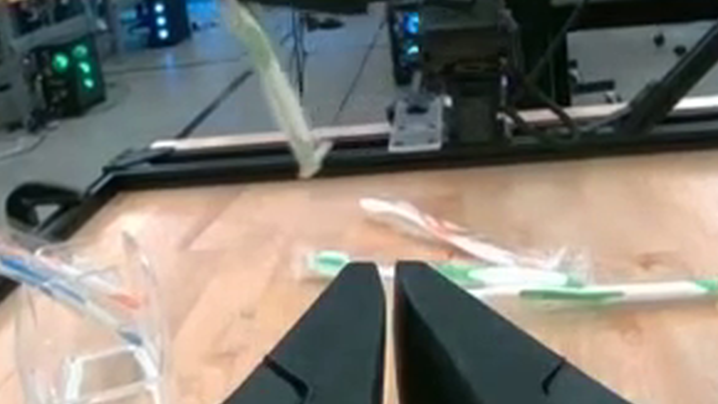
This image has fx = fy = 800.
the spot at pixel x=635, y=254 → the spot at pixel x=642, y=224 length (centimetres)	5.3
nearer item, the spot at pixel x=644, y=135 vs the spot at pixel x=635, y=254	spot at pixel x=635, y=254
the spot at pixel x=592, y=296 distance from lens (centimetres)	49.9
